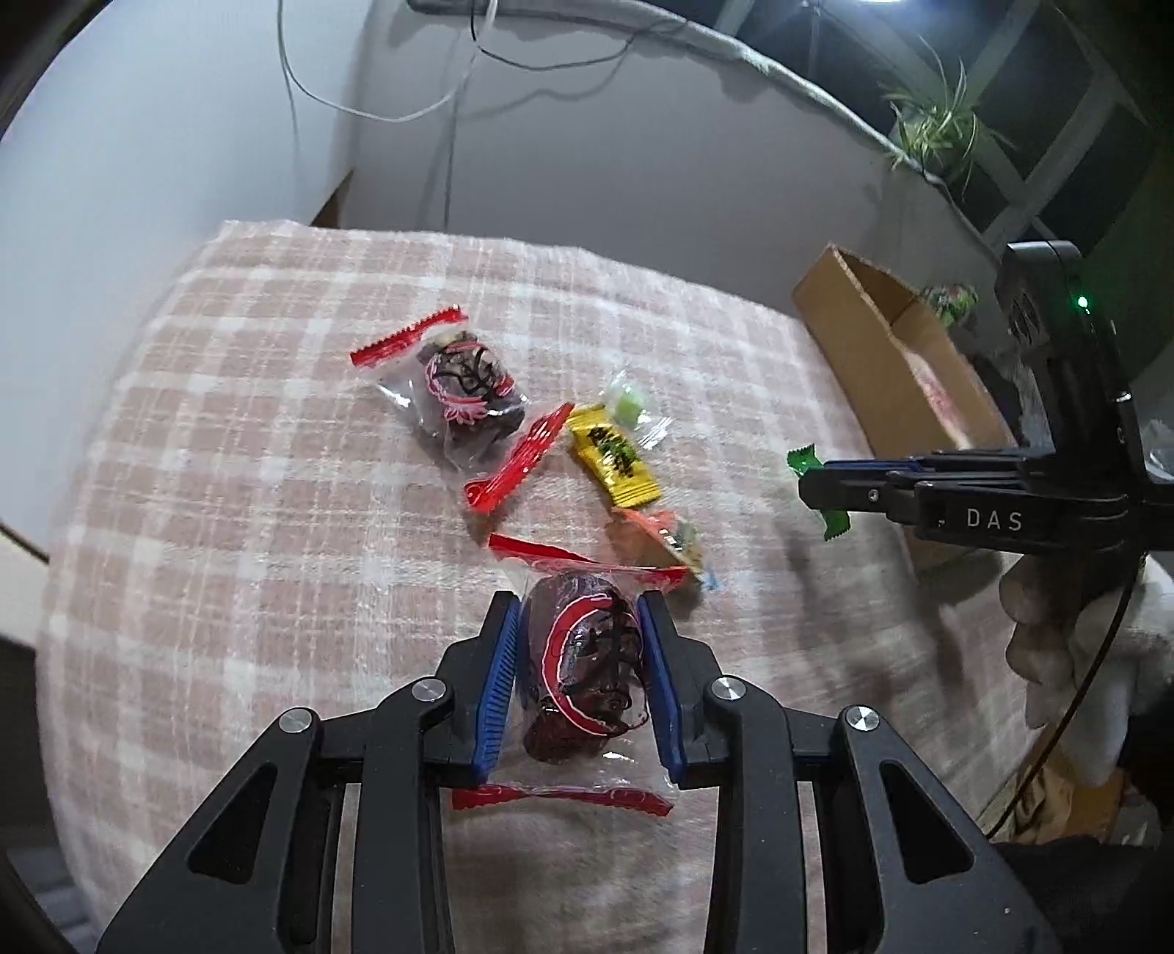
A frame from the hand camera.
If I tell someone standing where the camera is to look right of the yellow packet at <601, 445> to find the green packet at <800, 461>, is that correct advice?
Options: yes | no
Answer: yes
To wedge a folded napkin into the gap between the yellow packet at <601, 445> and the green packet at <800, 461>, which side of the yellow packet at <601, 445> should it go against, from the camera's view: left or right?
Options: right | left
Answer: right
